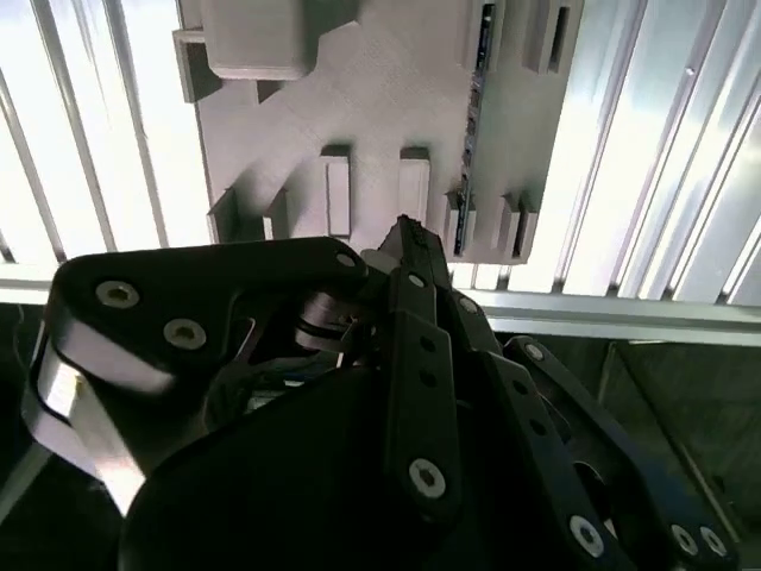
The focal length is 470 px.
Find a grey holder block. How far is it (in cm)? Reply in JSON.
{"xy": [199, 82], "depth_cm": 23.9}
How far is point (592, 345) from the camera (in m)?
1.384
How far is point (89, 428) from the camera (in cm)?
7.6
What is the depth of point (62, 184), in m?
0.309
